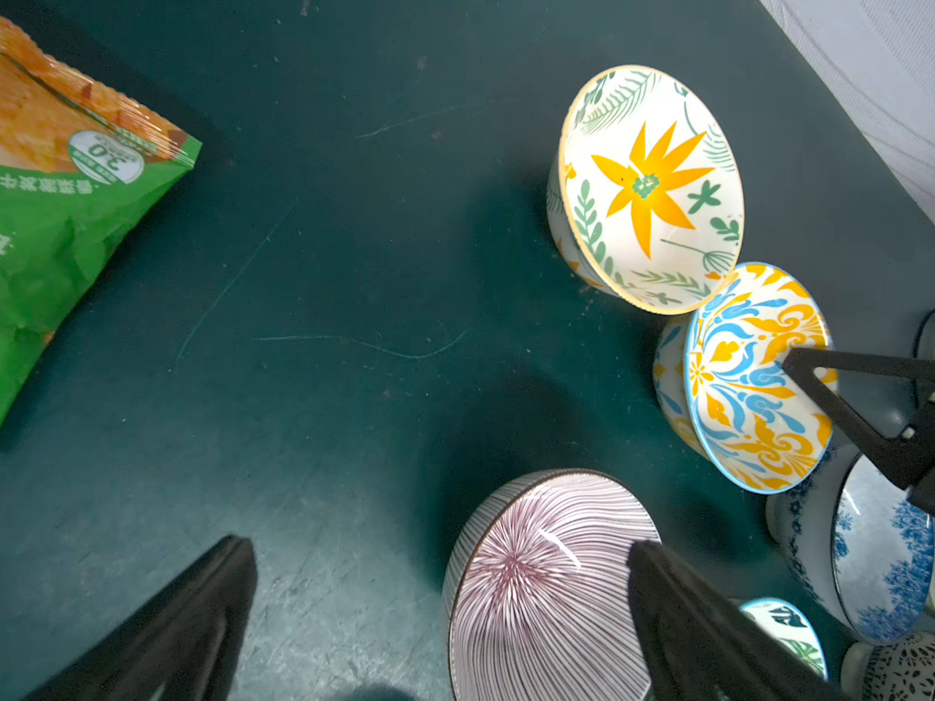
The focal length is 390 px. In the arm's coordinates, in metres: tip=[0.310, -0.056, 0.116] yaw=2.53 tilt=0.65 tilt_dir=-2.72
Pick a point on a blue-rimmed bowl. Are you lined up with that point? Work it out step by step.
Blue-rimmed bowl: at (854, 536)
Going straight down, the gripper lands at: (363, 467)
Error right in the image ≈ 0.318 m
Error up in the image ≈ -0.059 m
Image right, in the arm's axes = (cos(yaw), sin(yaw)) = (cos(2.53), sin(2.53)) = (-0.819, 0.574)
Image up, in the arm's axes = (-sin(yaw), cos(yaw)) = (-0.574, -0.819)
Move = error right · image right + error up · image up = 0.318 · (-0.819, 0.574) + (-0.059) · (-0.574, -0.819) = (-0.227, 0.231) m
New position = tip + move = (0.310, -0.056) + (-0.227, 0.231) = (0.083, 0.175) m
Length of the move = √((-0.227)² + 0.231²) = 0.324 m
Lined up (within 0.02 m)? 0.324 ≥ 0.02, so no
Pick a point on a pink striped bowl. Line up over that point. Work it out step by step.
Pink striped bowl: at (542, 638)
Going straight down, the gripper lands at: (363, 467)
Error right in the image ≈ 0.087 m
Error up in the image ≈ -0.082 m
Image right, in the arm's axes = (cos(yaw), sin(yaw)) = (cos(2.53), sin(2.53)) = (-0.819, 0.574)
Image up, in the arm's axes = (-sin(yaw), cos(yaw)) = (-0.574, -0.819)
Move = error right · image right + error up · image up = 0.087 · (-0.819, 0.574) + (-0.082) · (-0.574, -0.819) = (-0.024, 0.117) m
New position = tip + move = (0.310, -0.056) + (-0.024, 0.117) = (0.286, 0.061) m
Length of the move = √((-0.024)² + 0.117²) = 0.119 m
Lined up already (within 0.02 m)? 0.119 ≥ 0.02, so no
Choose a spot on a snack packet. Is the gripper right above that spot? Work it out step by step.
Snack packet: at (32, 162)
Going straight down, the gripper lands at: (363, 467)
Error right in the image ≈ -0.116 m
Error up in the image ≈ 0.108 m
Image right, in the arm's axes = (cos(yaw), sin(yaw)) = (cos(2.53), sin(2.53)) = (-0.819, 0.574)
Image up, in the arm's axes = (-sin(yaw), cos(yaw)) = (-0.574, -0.819)
Move = error right · image right + error up · image up = -0.116 · (-0.819, 0.574) + 0.108 · (-0.574, -0.819) = (0.033, -0.155) m
New position = tip + move = (0.310, -0.056) + (0.033, -0.155) = (0.343, -0.211) m
Length of the move = √(0.033² + (-0.155)²) = 0.158 m
Lined up (within 0.02 m)? 0.158 ≥ 0.02, so no
